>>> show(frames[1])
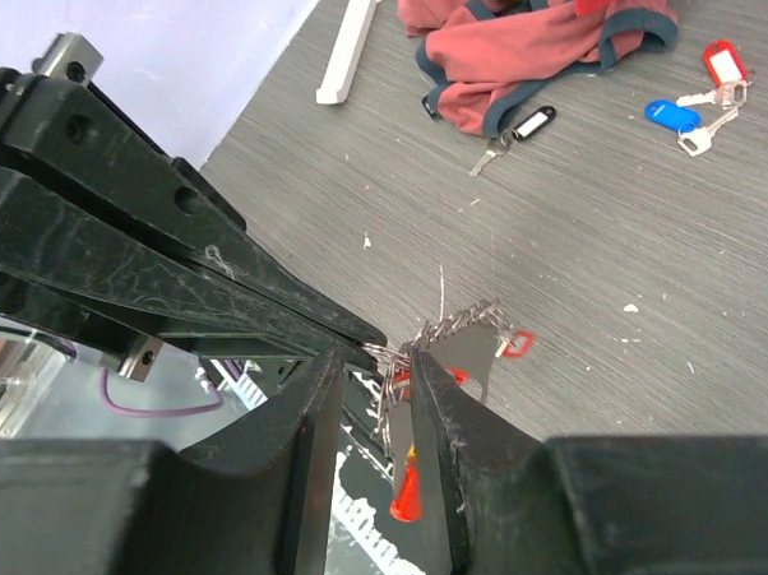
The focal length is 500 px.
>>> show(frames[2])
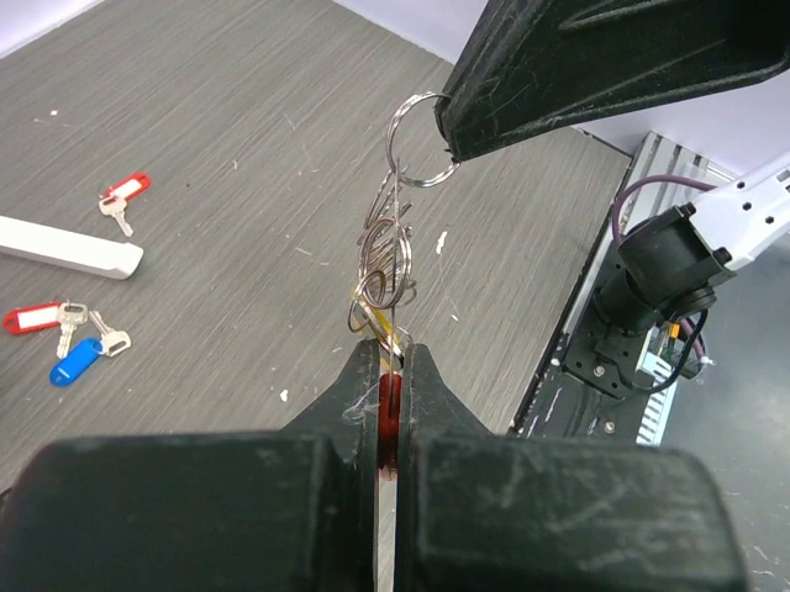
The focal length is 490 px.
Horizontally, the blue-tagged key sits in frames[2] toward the left.
